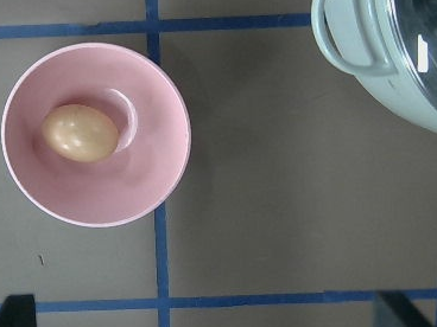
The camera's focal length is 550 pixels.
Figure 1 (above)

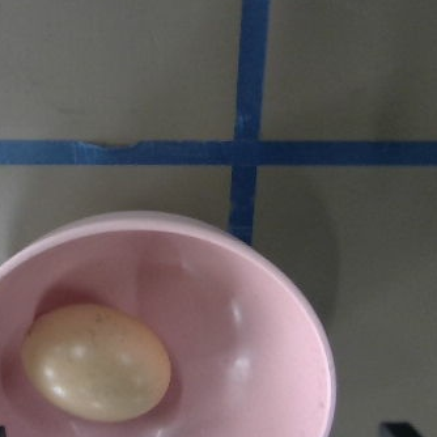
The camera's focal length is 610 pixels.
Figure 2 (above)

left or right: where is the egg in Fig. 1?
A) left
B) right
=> A
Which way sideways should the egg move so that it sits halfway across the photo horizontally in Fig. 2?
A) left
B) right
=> B
